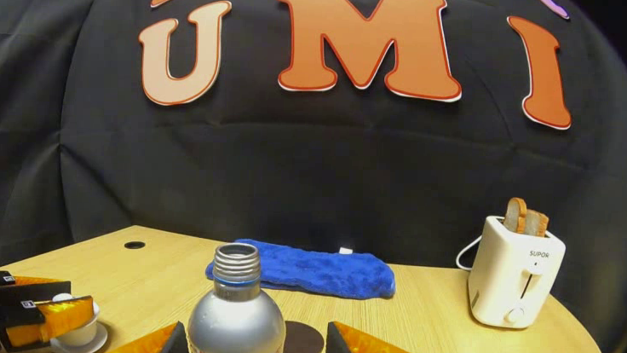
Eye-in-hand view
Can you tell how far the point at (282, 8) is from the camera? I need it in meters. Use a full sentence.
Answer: The point at (282, 8) is at a depth of 0.485 m.
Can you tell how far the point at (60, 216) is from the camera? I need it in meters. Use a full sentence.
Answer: The point at (60, 216) is at a depth of 0.619 m.
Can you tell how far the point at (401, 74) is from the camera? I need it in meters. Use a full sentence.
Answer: The point at (401, 74) is at a depth of 0.452 m.
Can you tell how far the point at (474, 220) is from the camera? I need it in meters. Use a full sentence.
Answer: The point at (474, 220) is at a depth of 0.478 m.
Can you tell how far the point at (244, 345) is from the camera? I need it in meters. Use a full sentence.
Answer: The point at (244, 345) is at a depth of 0.114 m.
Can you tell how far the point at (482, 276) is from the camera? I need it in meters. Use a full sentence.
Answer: The point at (482, 276) is at a depth of 0.354 m.
